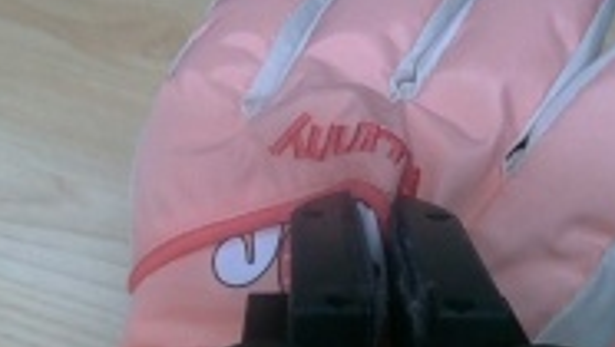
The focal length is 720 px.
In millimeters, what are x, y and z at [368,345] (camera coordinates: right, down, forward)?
(7, 20, 81)

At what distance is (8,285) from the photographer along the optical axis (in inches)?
7.04

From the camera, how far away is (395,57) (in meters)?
0.14

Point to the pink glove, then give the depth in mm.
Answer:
(457, 94), 132 mm

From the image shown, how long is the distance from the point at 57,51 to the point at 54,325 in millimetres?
92

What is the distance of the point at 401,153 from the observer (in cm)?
12.4

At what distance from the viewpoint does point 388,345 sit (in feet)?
0.29

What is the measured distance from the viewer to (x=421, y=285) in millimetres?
83

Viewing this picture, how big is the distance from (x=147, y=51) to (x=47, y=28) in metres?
0.03

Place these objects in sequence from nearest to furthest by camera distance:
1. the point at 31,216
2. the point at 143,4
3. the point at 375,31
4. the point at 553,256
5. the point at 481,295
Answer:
the point at 481,295, the point at 553,256, the point at 375,31, the point at 31,216, the point at 143,4

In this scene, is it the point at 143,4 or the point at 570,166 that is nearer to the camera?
the point at 570,166

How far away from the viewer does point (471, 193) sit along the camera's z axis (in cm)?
12.9

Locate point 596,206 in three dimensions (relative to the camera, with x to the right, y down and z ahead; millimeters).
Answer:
(48, 6, 119)

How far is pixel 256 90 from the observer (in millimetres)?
142

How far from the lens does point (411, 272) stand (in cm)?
8.7

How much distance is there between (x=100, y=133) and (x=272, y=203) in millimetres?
97

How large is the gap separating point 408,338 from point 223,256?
54 mm

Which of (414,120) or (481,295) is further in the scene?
(414,120)
